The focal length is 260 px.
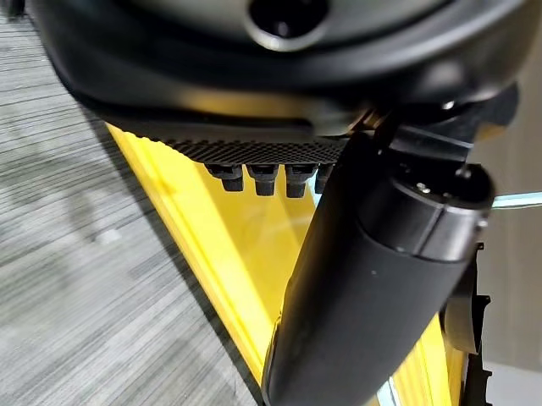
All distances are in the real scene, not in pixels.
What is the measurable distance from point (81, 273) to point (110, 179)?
0.211 m

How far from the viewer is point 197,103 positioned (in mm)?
54

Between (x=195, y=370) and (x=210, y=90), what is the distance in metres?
0.871

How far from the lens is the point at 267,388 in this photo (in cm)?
8.1

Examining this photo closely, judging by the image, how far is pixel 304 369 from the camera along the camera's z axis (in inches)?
2.74

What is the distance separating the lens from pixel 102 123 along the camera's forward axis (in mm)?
578

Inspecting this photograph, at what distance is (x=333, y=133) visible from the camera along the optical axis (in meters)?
0.063

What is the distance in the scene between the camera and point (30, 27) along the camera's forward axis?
0.488 m

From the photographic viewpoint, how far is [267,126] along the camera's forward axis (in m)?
0.061

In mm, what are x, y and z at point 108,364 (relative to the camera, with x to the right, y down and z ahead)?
(-393, 340, 577)

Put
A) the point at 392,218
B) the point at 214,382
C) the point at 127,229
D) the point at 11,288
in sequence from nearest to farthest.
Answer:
the point at 392,218
the point at 11,288
the point at 127,229
the point at 214,382

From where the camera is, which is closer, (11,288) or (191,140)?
(191,140)

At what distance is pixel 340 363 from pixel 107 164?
0.679 metres

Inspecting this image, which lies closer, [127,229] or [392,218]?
[392,218]

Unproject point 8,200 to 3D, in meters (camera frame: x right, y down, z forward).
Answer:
(-0.500, -0.024, 0.461)

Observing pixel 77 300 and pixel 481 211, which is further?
pixel 77 300

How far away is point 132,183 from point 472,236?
703 millimetres

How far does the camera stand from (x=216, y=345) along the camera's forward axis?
0.794 meters

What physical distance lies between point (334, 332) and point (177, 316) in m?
0.750

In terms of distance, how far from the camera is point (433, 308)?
61 mm

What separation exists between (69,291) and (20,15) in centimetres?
54.5

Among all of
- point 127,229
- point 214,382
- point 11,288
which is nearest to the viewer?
point 11,288

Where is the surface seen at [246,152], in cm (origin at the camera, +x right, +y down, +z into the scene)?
(-1.2, -2.0, 8.4)
